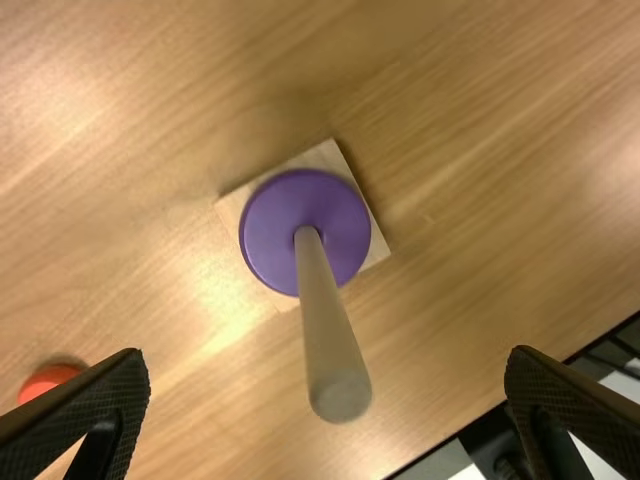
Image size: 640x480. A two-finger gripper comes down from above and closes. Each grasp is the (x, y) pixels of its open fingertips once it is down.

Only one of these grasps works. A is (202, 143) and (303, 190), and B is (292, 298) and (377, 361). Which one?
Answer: B

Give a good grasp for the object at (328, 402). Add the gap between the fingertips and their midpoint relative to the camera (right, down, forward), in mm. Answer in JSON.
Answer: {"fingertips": [[246, 276], [426, 345]], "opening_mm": 67, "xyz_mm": [6, 25, 131]}

